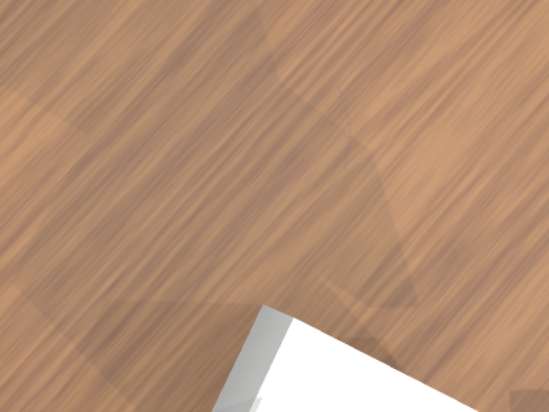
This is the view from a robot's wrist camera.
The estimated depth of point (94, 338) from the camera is 137 mm.
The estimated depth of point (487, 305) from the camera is 151 mm.
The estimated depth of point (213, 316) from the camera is 141 mm.
